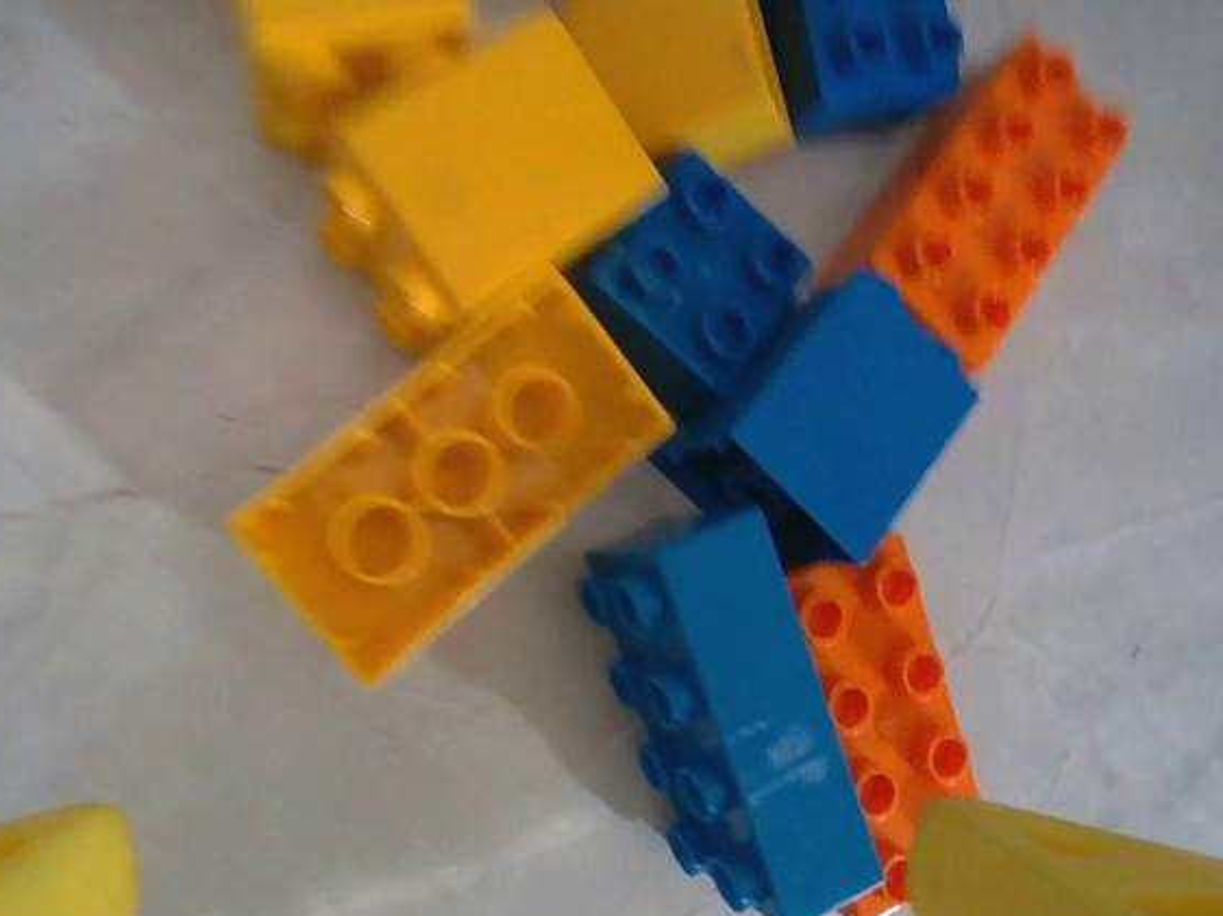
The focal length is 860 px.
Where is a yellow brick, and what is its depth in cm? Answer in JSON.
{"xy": [451, 479], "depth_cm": 13.2}
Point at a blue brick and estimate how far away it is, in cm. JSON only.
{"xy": [834, 434], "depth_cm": 13.6}
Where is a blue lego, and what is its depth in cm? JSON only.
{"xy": [712, 669], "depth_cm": 13.0}
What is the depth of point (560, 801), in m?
0.155
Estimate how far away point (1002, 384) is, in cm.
18.5
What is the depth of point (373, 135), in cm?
11.8
